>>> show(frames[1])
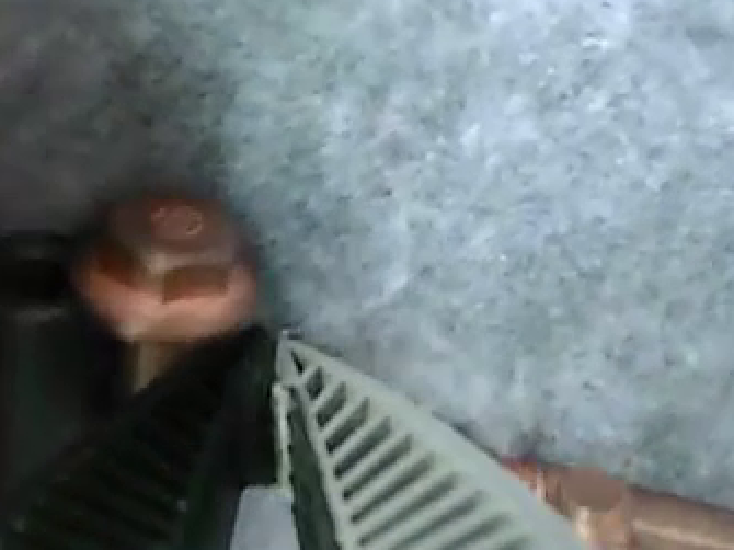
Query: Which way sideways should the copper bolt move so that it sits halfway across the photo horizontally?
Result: Right
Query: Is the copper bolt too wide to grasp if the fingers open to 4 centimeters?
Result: No
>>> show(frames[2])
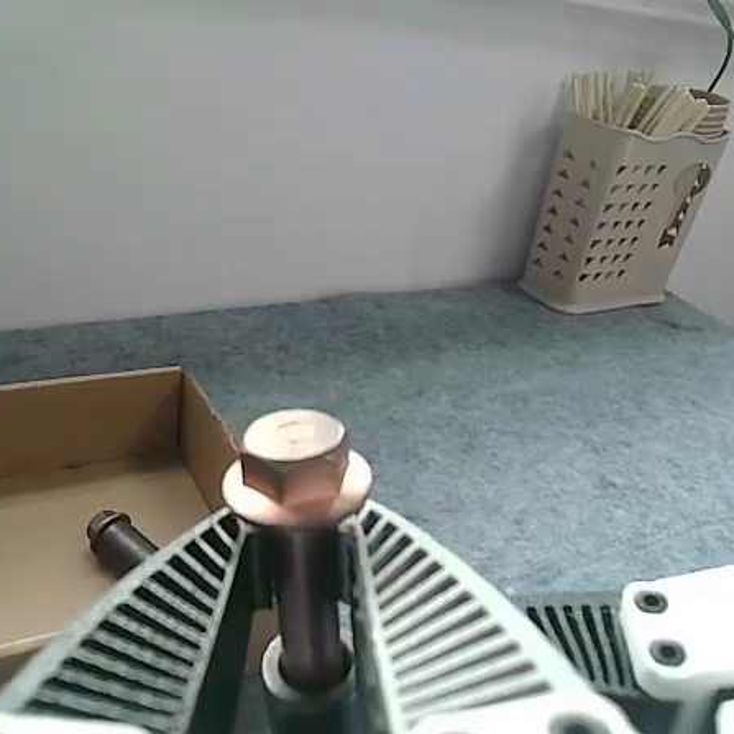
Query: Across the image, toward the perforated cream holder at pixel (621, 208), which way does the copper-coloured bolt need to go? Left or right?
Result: Right
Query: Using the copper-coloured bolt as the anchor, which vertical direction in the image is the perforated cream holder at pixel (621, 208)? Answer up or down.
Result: Up
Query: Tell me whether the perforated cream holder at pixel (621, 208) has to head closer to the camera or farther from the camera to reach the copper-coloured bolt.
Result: Closer
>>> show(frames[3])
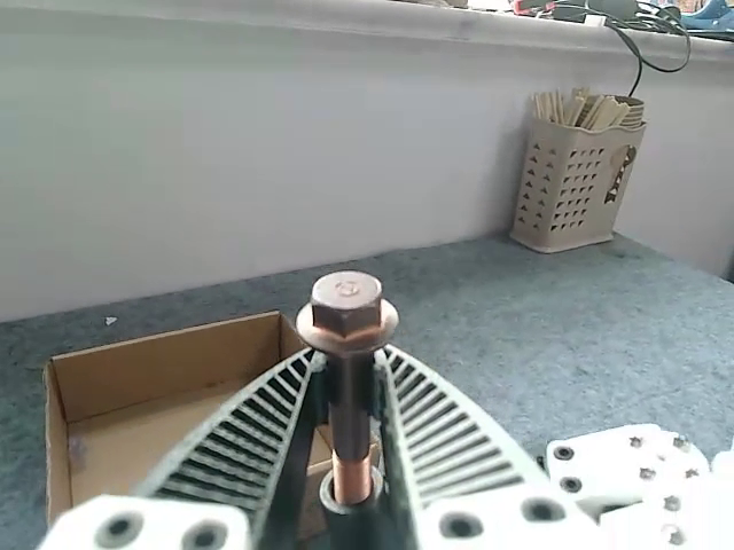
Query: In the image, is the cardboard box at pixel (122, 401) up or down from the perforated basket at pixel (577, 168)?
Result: Down
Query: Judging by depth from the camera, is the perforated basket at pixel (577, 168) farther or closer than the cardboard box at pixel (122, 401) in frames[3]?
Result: Farther
